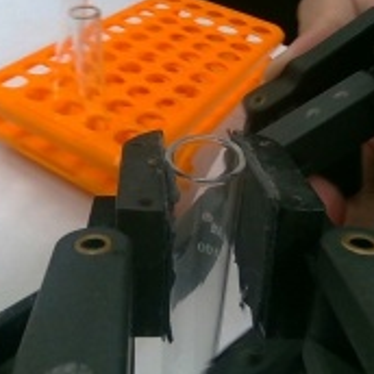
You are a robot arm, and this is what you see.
- Checking: how far is pixel column 285, row 168 from my camera right now (centimeters)?
- The depth is 9.3 cm.
- Checking: how far is pixel column 240, row 331 from pixel column 33, row 277 (centimeters)?
- Approximately 10.9 cm.
- How far do you reckon pixel column 42, row 212 is from pixel column 285, row 168 (centimeters)?
- roughly 21.3 cm
- Can you measure pixel column 183, row 320 to pixel column 370, row 257 (centimeters)?
- Somewhere around 4.7 cm.
